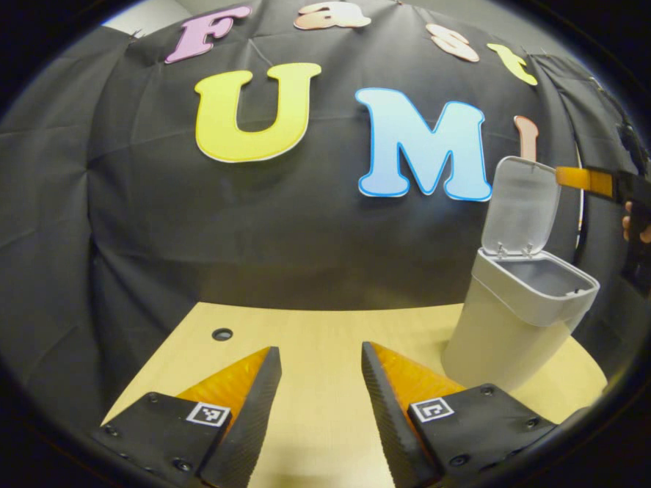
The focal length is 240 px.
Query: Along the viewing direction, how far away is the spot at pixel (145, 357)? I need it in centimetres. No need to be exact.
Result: 63 centimetres
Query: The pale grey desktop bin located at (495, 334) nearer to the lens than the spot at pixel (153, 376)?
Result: yes
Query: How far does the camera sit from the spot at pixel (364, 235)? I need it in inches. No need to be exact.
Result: 21 inches
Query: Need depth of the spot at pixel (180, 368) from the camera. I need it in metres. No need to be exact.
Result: 0.36 metres
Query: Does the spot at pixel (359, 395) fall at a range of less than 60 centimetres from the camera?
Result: yes
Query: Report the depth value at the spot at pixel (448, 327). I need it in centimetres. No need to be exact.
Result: 51 centimetres
